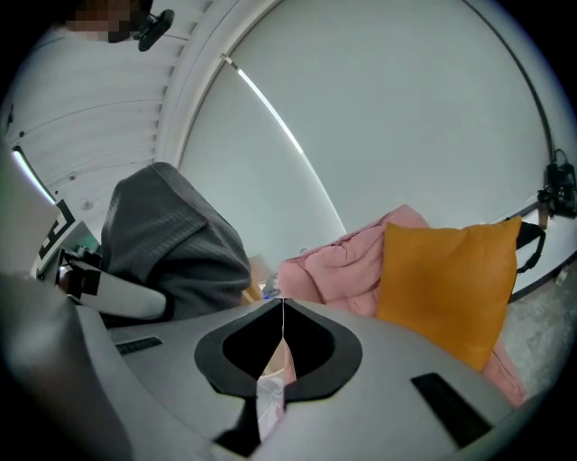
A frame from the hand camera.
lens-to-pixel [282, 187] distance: 97 centimetres.
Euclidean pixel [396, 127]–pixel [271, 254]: 132 centimetres.
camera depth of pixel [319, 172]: 75 centimetres.
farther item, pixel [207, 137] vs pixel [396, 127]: Pixel [207, 137].
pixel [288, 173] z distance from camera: 90 centimetres.
